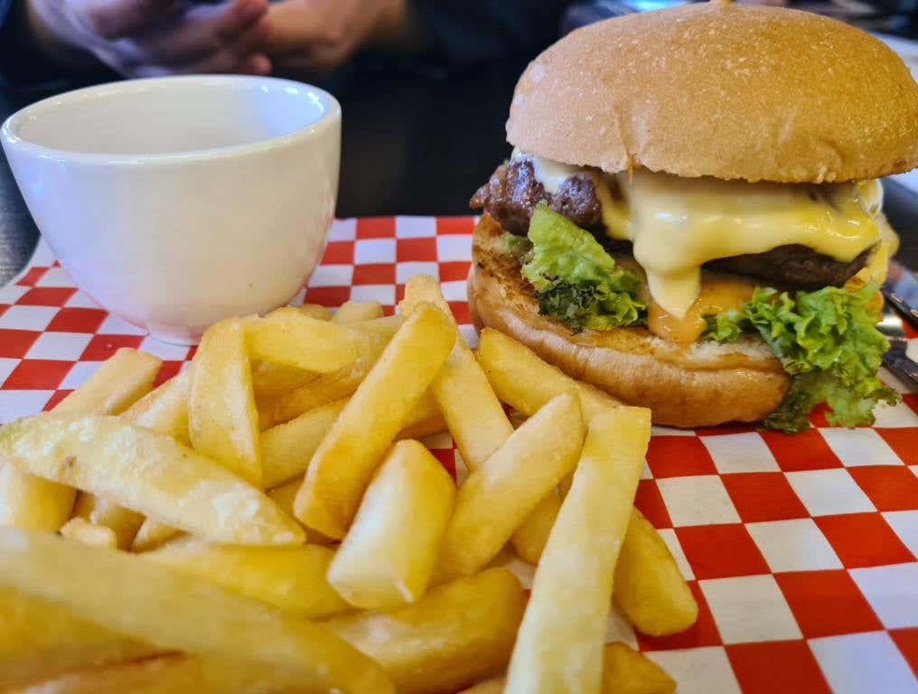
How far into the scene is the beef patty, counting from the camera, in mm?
300
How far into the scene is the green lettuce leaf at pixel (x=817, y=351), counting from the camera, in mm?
287
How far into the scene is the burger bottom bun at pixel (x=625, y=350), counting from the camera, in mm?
300
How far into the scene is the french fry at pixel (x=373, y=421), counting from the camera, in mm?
240
